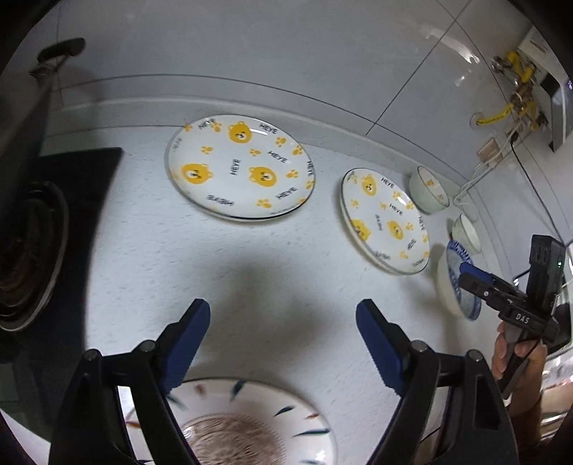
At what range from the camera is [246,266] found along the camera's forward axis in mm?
231

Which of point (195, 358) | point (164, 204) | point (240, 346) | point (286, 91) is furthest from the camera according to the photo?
point (286, 91)

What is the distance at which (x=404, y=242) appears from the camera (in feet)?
1.14

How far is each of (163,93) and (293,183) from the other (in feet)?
0.82

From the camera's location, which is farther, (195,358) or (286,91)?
(286,91)

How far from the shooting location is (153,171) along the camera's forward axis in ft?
0.78

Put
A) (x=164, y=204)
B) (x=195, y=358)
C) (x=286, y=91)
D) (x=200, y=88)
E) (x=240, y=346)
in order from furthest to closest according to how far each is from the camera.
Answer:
(x=286, y=91), (x=200, y=88), (x=164, y=204), (x=240, y=346), (x=195, y=358)

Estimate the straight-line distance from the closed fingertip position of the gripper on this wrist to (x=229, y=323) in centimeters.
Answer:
9.5

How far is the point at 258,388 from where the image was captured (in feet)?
0.49

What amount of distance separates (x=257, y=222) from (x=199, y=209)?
7.1cm

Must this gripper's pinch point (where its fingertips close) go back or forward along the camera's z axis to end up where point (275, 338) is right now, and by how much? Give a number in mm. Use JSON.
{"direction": "forward", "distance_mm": 75}

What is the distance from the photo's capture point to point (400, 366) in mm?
64

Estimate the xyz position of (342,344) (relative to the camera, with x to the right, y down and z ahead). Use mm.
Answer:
(67, 119, 224)

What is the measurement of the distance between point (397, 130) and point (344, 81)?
174 mm

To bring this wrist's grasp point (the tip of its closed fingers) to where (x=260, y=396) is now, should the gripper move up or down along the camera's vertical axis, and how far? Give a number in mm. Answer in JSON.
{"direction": "down", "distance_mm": 96}

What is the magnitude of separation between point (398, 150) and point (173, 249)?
0.49 m

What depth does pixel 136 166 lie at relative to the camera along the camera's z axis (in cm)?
23.2

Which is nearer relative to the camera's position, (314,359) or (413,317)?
(314,359)

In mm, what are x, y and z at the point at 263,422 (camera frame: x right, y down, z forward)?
(-18, 167, 150)

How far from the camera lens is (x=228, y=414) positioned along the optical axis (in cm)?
14.5

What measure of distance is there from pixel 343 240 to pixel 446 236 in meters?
0.35

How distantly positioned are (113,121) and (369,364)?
1.673 feet

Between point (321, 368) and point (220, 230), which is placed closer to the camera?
point (321, 368)

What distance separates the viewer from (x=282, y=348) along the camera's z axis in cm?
20.2

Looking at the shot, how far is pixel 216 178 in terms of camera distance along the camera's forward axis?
267 millimetres

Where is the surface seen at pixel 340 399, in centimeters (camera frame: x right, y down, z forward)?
(6.3, 17.5, 19.0)

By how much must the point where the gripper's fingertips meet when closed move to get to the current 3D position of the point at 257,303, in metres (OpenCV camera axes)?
(-0.026, 0.029, 0.085)
